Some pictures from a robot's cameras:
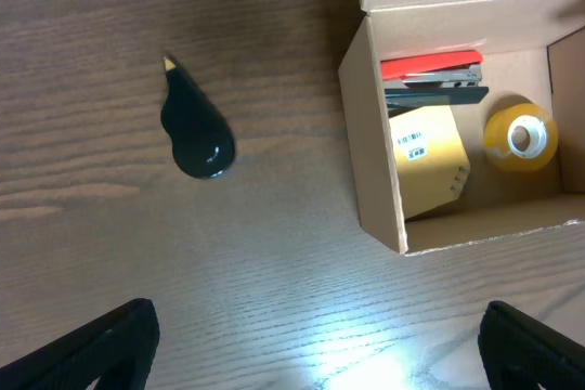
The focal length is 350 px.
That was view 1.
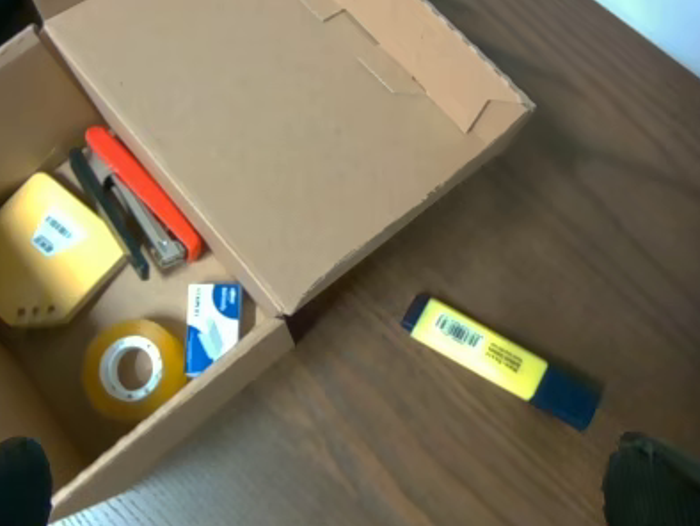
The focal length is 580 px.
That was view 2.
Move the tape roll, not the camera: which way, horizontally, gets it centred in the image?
right
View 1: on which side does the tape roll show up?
right
